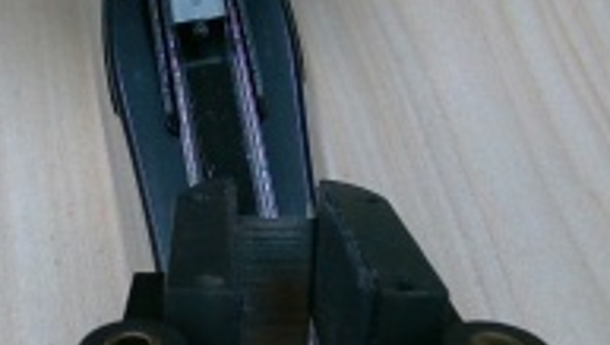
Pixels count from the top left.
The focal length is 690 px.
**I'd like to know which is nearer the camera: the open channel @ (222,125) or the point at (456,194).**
the open channel @ (222,125)

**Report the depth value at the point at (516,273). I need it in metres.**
approximately 0.179 metres

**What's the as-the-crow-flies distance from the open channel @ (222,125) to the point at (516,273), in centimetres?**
approximately 8.3 centimetres

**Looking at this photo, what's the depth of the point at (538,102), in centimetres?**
approximately 19.8 centimetres

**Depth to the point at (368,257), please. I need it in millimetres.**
approximately 83 millimetres

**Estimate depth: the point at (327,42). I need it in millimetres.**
approximately 203 millimetres

